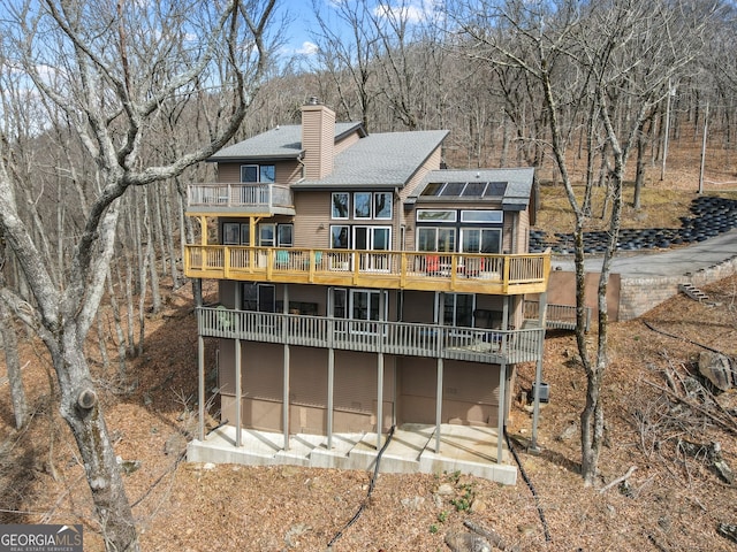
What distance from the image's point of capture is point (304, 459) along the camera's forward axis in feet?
51.2

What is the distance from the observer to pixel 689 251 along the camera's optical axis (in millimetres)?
25422

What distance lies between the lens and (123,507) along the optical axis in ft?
30.1

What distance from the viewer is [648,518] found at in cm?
1129

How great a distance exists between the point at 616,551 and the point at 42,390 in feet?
71.9

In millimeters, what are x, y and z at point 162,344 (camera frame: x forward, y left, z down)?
(23156, 10073, 3358)

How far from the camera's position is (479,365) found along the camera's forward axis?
52.7 ft

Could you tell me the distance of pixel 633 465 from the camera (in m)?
13.0

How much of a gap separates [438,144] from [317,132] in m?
5.01

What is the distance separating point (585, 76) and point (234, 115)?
10847 millimetres

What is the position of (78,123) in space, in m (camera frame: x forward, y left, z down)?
(8.07, 4.95, -2.61)

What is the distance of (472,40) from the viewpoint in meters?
13.3

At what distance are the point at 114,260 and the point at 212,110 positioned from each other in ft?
36.9

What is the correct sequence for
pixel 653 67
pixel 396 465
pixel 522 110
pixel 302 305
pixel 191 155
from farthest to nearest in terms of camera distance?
pixel 522 110
pixel 302 305
pixel 396 465
pixel 653 67
pixel 191 155

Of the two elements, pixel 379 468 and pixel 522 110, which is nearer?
pixel 379 468

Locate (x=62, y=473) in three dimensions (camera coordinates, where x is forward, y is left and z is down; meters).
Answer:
(15.35, 9.93, 6.42)

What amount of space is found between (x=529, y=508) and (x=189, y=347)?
54.3 feet

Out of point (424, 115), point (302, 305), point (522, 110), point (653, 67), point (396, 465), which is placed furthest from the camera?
point (424, 115)

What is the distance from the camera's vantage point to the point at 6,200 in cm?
760

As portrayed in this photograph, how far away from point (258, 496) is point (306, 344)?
479cm

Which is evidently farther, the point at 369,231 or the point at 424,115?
the point at 424,115

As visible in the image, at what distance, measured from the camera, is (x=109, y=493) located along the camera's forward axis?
896 cm
